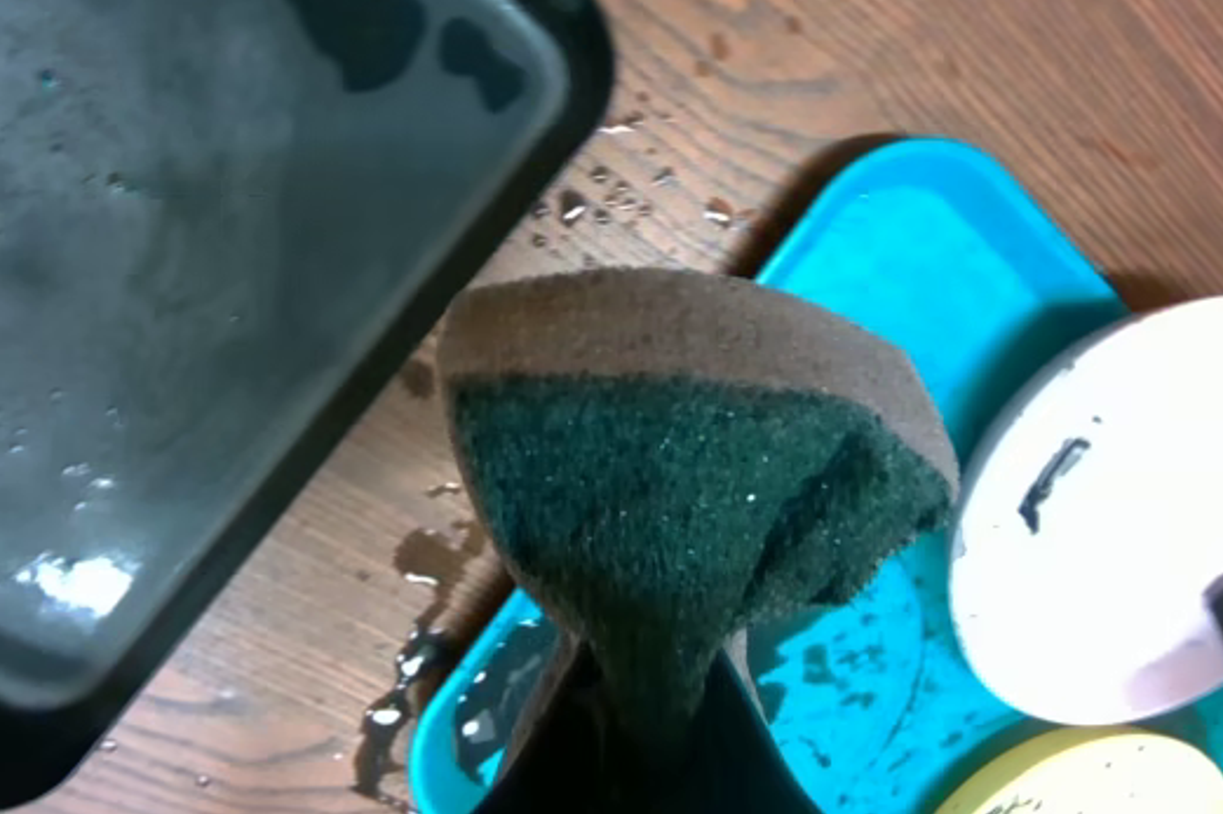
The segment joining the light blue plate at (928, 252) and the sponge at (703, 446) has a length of 231 mm.
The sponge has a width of 41 mm.
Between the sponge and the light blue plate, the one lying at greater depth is the light blue plate.
